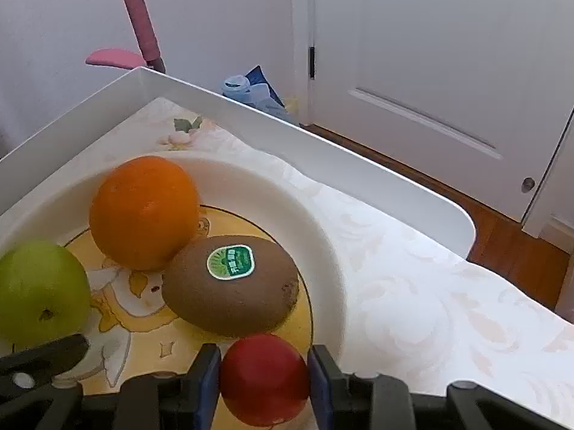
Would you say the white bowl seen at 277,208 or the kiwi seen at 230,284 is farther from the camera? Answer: The white bowl.
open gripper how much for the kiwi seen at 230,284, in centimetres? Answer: About 6.5 cm.
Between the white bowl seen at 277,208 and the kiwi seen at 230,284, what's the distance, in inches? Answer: About 2.6 in.
